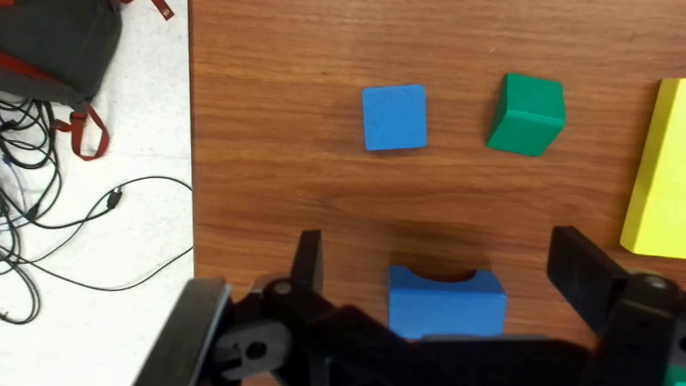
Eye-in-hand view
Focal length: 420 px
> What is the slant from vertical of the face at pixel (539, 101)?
About 45 degrees
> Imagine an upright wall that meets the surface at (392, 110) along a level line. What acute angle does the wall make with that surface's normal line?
About 3 degrees
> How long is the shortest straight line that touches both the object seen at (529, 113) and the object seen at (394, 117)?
About 3.7 cm
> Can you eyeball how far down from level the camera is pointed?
About 73 degrees
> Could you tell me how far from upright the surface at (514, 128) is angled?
About 44 degrees
